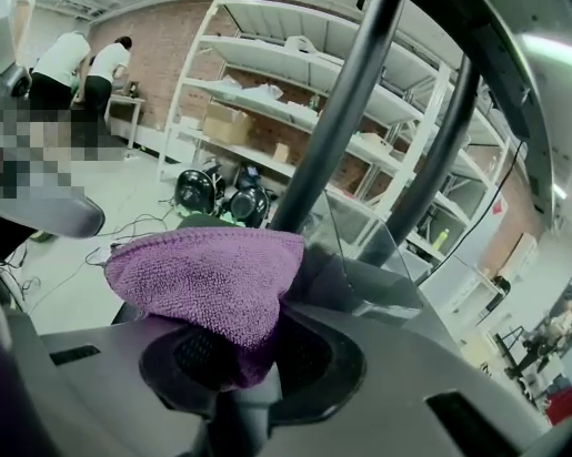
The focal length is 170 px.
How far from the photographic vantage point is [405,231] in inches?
11.08

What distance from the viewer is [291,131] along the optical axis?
1641 mm

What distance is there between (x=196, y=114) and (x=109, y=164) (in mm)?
1186

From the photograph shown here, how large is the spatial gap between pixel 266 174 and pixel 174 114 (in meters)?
1.127

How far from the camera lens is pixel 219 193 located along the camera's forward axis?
48.61 inches

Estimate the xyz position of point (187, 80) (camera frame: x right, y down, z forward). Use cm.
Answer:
(-78.0, -123.2, 93.9)

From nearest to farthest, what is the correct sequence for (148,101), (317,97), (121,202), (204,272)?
(204,272)
(121,202)
(317,97)
(148,101)

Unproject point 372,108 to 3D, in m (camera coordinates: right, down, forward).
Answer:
(0.821, -1.063, 1.255)

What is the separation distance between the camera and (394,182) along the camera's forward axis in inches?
45.27

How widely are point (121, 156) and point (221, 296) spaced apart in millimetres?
2566

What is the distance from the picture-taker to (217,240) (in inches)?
3.08

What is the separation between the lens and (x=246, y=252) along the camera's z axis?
8.4cm

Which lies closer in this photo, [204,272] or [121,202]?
[204,272]

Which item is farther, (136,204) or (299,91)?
(299,91)

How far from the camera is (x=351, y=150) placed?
1569 millimetres

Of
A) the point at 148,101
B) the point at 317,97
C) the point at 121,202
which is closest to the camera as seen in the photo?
the point at 121,202

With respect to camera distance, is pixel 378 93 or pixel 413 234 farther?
pixel 413 234

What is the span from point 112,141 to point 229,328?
3.350 meters

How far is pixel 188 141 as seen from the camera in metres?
1.753

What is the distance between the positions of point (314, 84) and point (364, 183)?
112.5 centimetres

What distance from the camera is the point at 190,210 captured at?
1.030 m

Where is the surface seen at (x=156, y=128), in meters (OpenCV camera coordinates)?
(-1.797, -1.417, 1.699)

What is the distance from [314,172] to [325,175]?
15 millimetres
